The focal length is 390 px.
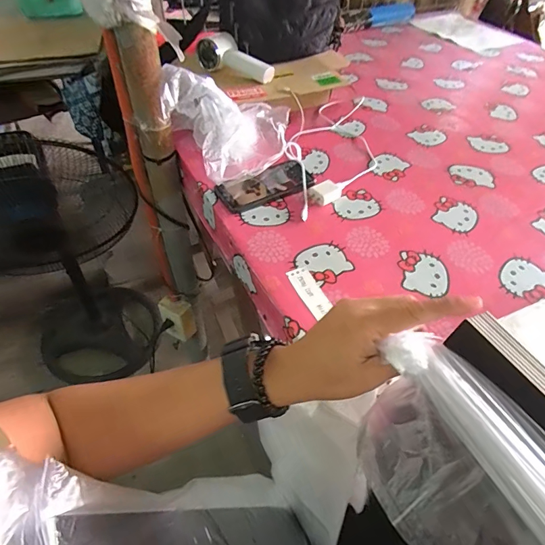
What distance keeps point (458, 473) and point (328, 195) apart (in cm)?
48.9

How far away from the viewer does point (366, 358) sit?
0.869 feet

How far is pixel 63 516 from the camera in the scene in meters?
0.212

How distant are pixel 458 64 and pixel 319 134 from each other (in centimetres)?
56.3

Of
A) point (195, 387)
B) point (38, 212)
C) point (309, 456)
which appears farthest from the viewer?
point (38, 212)

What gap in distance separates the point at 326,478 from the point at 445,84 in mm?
1005

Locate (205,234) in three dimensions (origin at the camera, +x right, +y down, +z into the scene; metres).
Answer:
(-0.234, -0.130, 1.388)

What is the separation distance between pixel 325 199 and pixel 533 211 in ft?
1.156

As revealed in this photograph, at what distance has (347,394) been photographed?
0.276m

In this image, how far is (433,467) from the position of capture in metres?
0.253

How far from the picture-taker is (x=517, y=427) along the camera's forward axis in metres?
0.220

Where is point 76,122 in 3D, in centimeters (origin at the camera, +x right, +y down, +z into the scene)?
(-58.6, -44.8, 121.4)

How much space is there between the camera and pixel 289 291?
53.5 cm

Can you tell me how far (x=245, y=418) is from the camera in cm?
29.8

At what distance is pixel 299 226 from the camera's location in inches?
24.57

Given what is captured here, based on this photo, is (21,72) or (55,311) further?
(55,311)

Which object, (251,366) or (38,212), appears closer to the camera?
(251,366)

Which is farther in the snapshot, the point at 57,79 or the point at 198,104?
the point at 57,79

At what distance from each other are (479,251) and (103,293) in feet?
4.485

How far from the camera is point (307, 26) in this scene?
2.707 feet

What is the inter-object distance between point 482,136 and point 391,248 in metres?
0.427

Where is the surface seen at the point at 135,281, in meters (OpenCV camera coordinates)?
(-0.568, 0.039, 1.652)

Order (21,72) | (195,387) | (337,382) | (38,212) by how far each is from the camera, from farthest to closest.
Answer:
(21,72) > (38,212) > (195,387) > (337,382)
